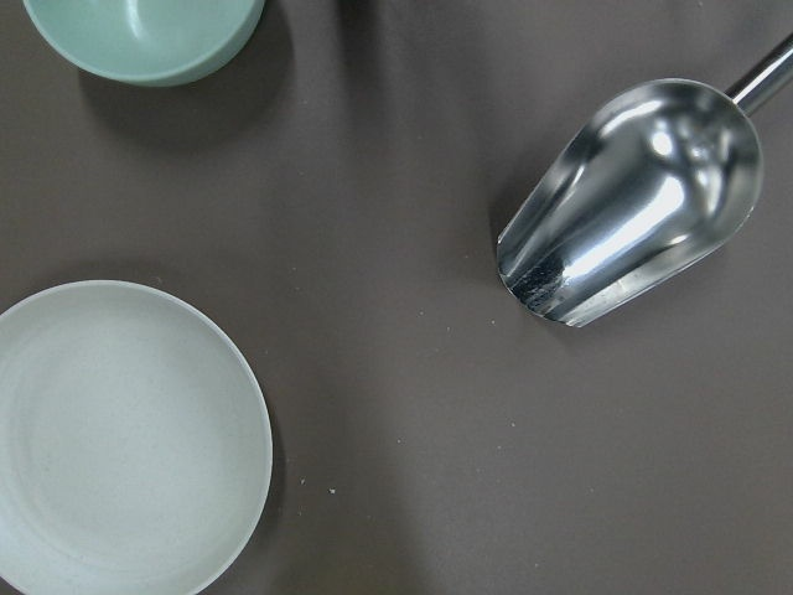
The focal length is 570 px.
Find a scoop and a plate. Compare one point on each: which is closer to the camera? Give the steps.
Scoop: at (657, 182), depth ≈ 31.8 cm
Plate: at (136, 440), depth ≈ 35.6 cm
Comparison: 31.8 < 35.6
Answer: scoop
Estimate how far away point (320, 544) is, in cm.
35.4
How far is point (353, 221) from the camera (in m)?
0.35
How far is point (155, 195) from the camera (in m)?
0.36
